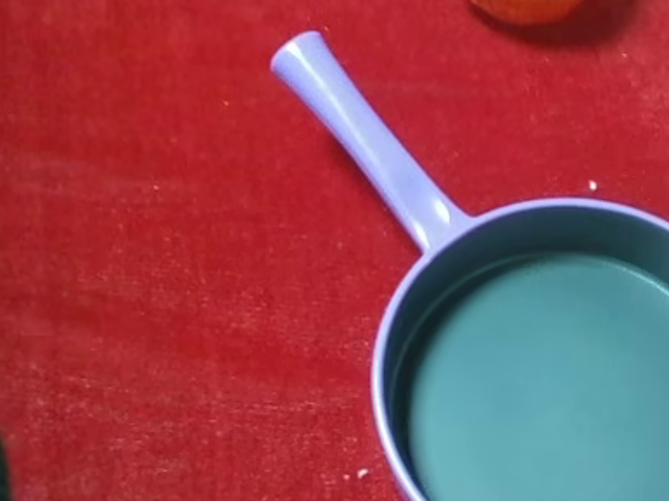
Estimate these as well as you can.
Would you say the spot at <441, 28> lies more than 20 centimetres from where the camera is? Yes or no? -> yes
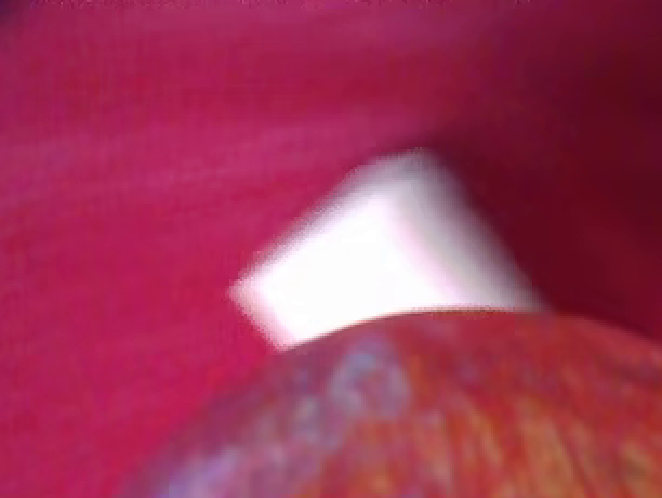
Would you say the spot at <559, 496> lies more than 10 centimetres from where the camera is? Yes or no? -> no
